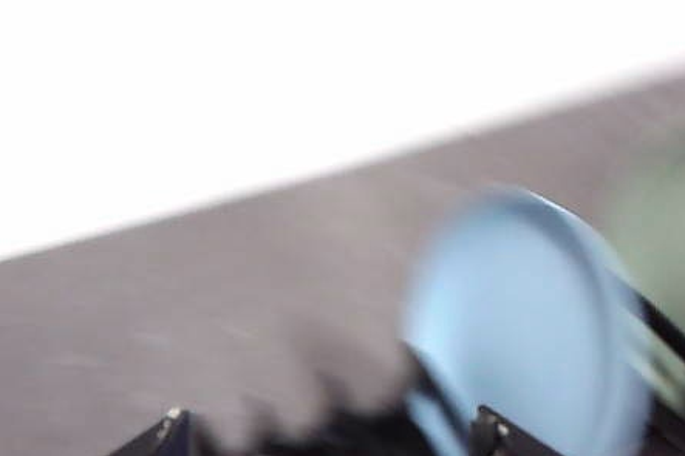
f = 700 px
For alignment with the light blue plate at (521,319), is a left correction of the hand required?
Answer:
No
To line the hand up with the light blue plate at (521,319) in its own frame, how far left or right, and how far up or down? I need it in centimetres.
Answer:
Right: 12.9 centimetres, then down: 11.4 centimetres
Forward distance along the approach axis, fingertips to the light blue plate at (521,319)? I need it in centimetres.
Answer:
32.6 centimetres
